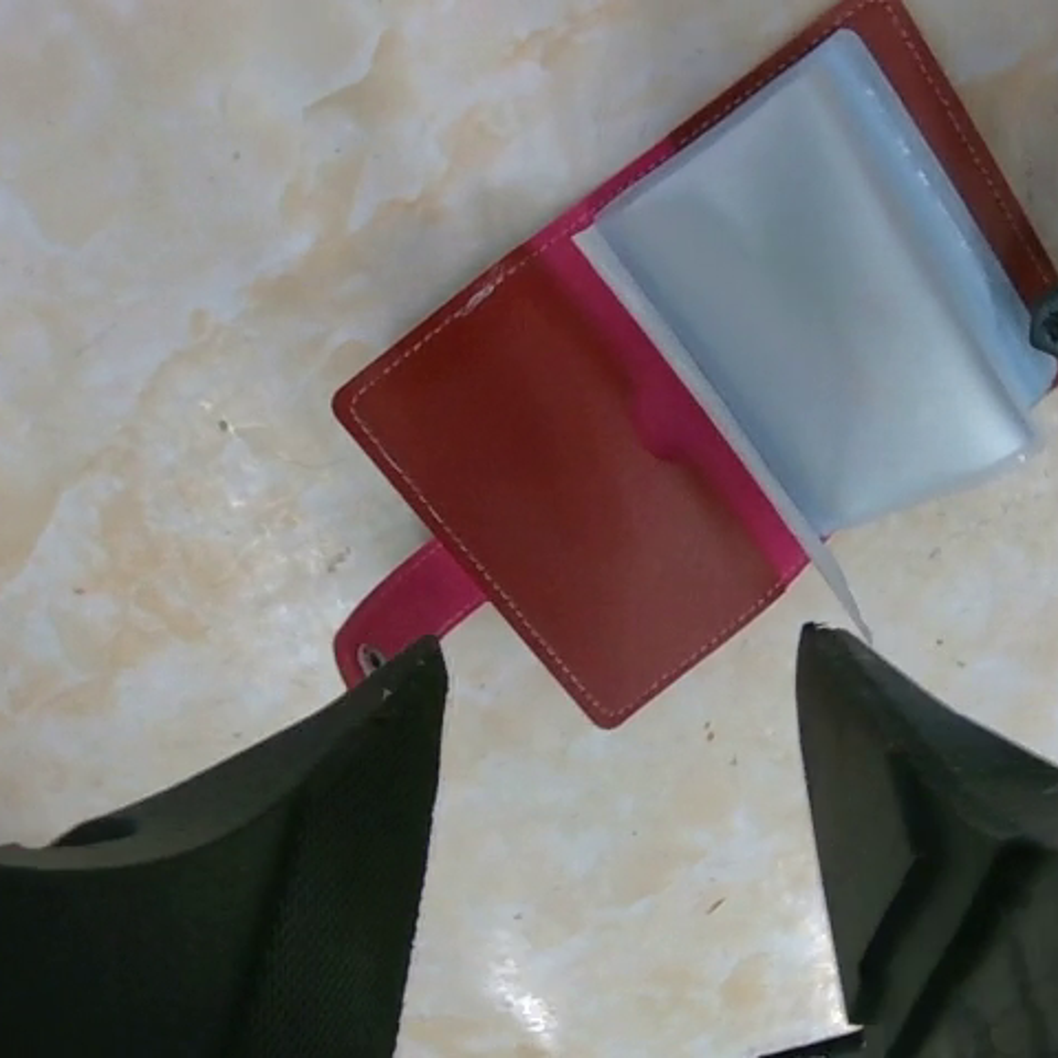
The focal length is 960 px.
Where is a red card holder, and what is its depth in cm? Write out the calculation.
Location: (525, 417)
Opposite edges: (539, 235), (803, 568)
Size in pixels = √((803 − 539)² + (568 − 235)²) = 425 px
Physical size ≈ 10.4 cm
Distance = focal length × physical size / size in pixels = 960 × 10.4 / 425 = 23.5 cm
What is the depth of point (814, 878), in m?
0.287
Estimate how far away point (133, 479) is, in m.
0.245
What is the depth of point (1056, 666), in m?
0.266
